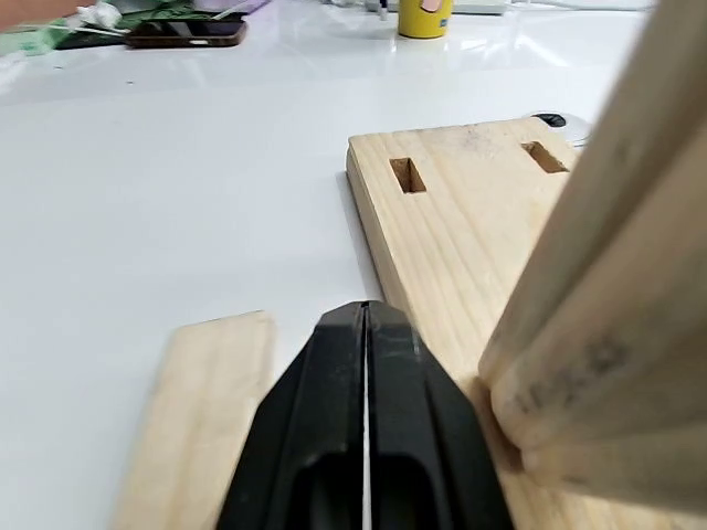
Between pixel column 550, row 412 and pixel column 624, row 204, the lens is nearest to pixel column 624, row 204.
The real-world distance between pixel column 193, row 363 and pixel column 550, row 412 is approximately 11.9 centimetres.
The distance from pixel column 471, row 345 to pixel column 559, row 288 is 5.5 centimetres.
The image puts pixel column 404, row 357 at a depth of 6.9 centimetres.
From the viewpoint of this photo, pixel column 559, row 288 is 6.3 centimetres away.
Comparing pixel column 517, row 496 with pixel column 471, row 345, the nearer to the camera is pixel column 517, row 496.
